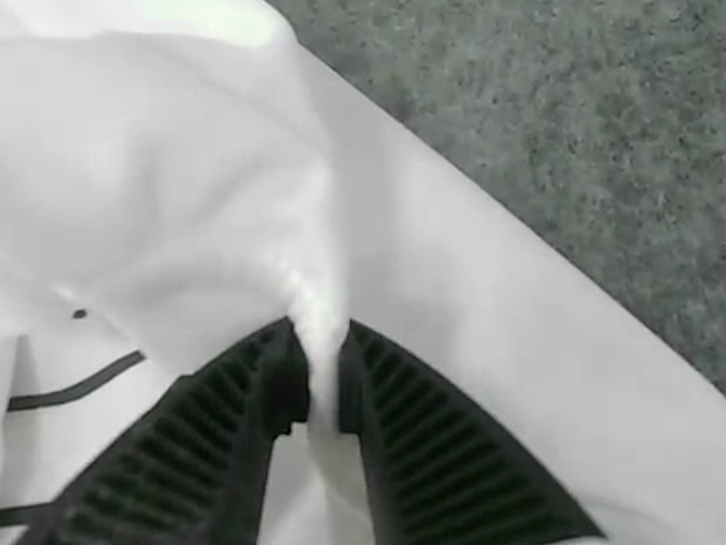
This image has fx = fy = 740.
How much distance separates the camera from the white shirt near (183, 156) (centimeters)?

~14.9 cm

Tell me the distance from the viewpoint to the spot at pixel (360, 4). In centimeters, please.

~17.6 cm

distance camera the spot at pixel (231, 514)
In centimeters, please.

~9.2 cm

